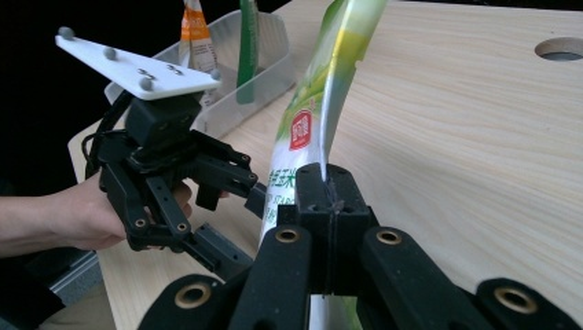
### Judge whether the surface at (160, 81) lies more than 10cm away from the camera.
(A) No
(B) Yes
B

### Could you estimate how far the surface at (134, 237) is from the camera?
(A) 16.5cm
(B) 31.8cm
A

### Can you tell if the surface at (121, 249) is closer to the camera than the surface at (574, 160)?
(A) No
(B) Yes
A

